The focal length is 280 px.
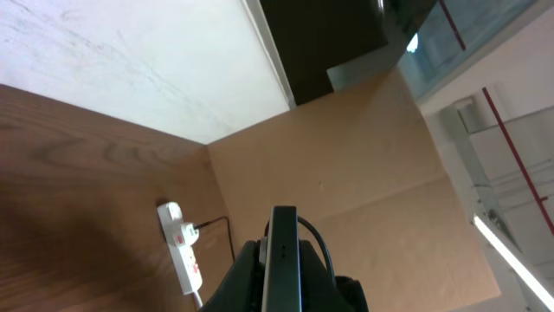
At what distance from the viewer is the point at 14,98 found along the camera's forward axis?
0.403 m

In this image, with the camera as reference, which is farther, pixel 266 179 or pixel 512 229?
pixel 512 229

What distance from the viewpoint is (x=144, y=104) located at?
60.4 cm

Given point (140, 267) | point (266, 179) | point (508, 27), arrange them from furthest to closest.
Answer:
point (508, 27) > point (266, 179) > point (140, 267)

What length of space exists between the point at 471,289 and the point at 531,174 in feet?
7.678

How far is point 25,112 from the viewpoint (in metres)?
0.412

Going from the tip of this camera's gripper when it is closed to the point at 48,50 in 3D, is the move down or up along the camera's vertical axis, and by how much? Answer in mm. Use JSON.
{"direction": "up", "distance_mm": 173}

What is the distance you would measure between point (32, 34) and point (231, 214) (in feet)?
2.624

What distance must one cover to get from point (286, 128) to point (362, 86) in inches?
12.13

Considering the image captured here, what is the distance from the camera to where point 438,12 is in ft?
9.417

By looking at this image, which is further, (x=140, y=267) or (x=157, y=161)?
(x=157, y=161)

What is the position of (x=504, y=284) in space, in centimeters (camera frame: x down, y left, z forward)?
(127.5, -223.7, 276.8)

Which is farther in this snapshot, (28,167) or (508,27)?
(508,27)

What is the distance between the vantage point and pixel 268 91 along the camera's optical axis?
2.609ft

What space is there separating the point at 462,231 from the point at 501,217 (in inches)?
94.26

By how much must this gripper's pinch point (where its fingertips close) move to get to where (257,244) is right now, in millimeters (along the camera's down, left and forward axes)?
(-6, 6, -8)

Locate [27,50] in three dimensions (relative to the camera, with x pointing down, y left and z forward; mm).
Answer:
(-134, 321, 354)

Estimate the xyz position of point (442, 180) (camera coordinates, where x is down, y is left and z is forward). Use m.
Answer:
(0.080, -0.536, 0.916)

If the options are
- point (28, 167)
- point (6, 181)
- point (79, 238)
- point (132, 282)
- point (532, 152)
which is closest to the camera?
point (6, 181)

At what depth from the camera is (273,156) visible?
1.033 meters

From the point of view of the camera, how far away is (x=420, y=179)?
3.051 feet

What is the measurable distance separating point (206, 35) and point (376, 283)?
2.910 feet

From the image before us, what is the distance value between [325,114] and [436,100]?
78.48 inches

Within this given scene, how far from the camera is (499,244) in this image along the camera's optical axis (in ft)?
8.346

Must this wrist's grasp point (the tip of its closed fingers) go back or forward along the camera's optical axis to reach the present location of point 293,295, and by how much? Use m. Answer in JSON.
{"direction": "back", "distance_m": 0.027}

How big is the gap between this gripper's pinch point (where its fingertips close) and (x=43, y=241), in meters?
0.423

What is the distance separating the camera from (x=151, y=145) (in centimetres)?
71.6
